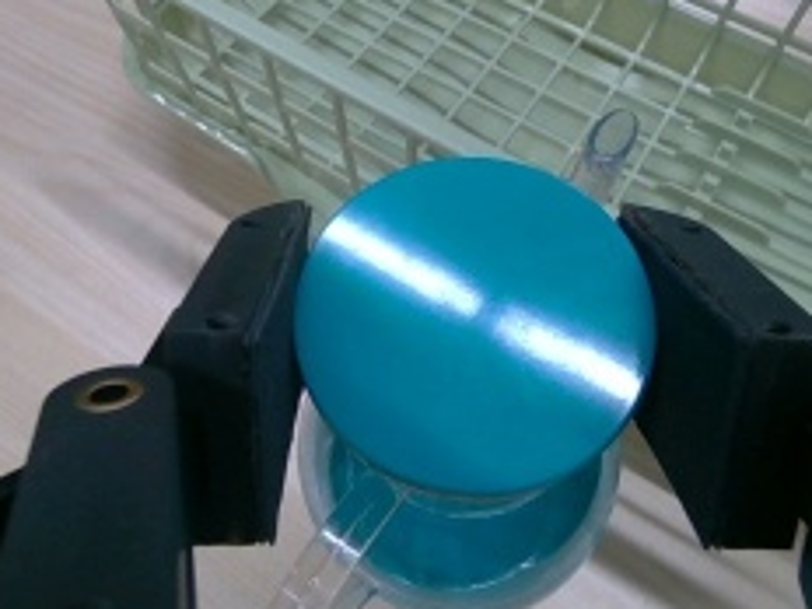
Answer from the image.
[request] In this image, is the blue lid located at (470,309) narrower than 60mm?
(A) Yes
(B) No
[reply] A
